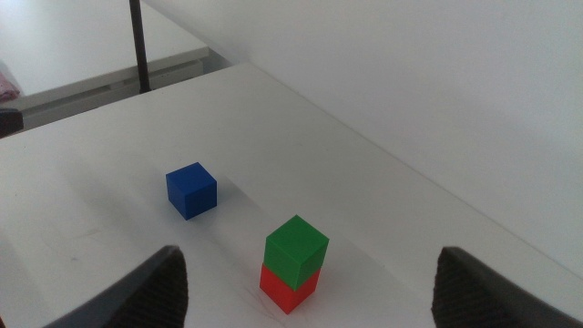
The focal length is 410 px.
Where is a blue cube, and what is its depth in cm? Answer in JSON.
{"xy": [191, 183], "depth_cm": 56.8}
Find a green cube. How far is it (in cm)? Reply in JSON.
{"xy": [296, 244], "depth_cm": 44.5}
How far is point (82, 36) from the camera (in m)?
0.896
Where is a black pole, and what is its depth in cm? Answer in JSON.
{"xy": [138, 51], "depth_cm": 79.6}
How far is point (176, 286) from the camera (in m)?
0.107
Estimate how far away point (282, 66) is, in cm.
86.4
